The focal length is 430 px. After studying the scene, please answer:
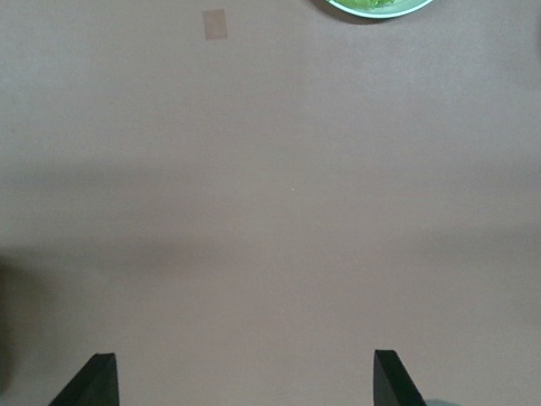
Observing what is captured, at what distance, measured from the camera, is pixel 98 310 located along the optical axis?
1.752ft

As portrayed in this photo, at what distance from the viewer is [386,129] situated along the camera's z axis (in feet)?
1.636

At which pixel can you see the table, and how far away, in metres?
(245, 369), 0.561 metres

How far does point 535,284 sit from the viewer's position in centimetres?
55.2

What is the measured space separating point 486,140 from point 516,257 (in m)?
0.158

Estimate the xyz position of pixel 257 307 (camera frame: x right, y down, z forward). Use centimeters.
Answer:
(-1.6, 12.9, 54.2)

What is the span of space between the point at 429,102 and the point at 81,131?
397mm

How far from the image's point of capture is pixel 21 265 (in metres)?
0.517

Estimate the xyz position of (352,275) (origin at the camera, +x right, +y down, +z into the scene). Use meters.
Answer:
(0.102, 0.090, 0.538)

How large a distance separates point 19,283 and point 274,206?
0.320 m

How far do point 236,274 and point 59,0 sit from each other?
360 millimetres

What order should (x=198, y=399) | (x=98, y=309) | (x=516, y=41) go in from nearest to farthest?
1. (x=516, y=41)
2. (x=98, y=309)
3. (x=198, y=399)

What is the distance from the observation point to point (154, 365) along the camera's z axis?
0.554 meters

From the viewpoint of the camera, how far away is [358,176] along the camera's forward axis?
51.0cm

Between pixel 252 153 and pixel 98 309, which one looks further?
pixel 98 309

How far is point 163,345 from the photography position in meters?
0.548

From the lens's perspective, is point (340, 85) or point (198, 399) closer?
point (340, 85)

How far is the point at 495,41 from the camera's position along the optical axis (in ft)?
1.580
